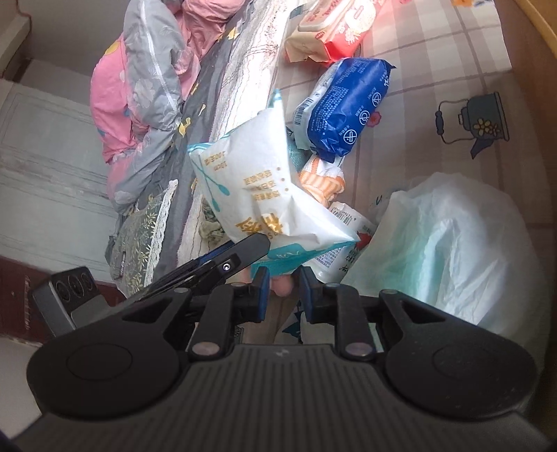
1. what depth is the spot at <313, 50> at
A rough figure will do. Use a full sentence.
In camera coordinates, the spot at <313, 50> has a depth of 315 millimetres.
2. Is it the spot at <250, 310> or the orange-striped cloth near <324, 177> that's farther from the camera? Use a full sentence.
Between the spot at <250, 310> and the orange-striped cloth near <324, 177>, the object deeper in the scene is the orange-striped cloth near <324, 177>.
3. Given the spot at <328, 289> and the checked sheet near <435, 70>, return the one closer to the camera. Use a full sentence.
Checking the spot at <328, 289> against the checked sheet near <435, 70>, the one with less depth is the spot at <328, 289>.
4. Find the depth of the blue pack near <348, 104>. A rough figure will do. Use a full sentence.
The blue pack near <348, 104> lies at roughly 235 millimetres from the camera.
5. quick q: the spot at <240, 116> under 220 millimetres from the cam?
Nope.
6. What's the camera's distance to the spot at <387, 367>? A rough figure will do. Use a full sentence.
The image puts the spot at <387, 367> at a depth of 48 millimetres.
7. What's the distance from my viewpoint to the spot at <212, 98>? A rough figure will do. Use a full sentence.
The camera sees the spot at <212, 98> at a depth of 560 millimetres.
